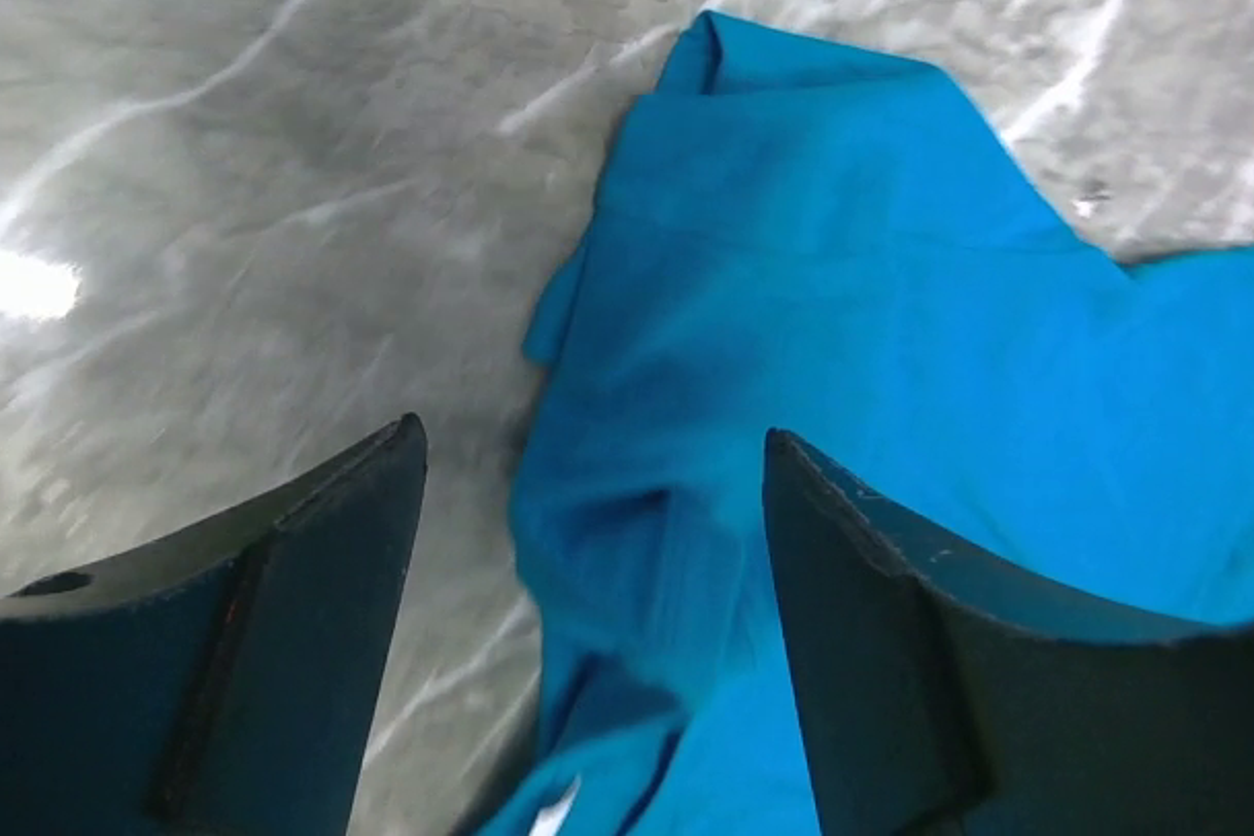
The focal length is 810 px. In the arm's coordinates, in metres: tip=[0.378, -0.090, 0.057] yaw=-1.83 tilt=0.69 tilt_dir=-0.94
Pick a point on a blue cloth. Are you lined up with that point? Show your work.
Blue cloth: at (820, 254)
Spot straight below the gripper: (505, 356)
Offset right in the image: about 0.074 m
Offset up in the image: about 0.022 m
Image right, in the arm's axes = (cos(yaw), sin(yaw)) = (cos(-1.83), sin(-1.83)) = (-0.256, -0.967)
Image up, in the arm's axes = (-sin(yaw), cos(yaw)) = (0.967, -0.256)
Move = offset right * image right + offset up * image up = 0.074 * (-0.256, -0.967) + 0.022 * (0.967, -0.256) = (0.002, -0.077) m
Goal = tip + move = (0.378, -0.090) + (0.002, -0.077) = (0.380, -0.167) m
Length of the move = sqrt(0.002^2 + (-0.077)^2) = 0.077 m
Lined up (within 0.02 m)? 0.077 >= 0.02, so no
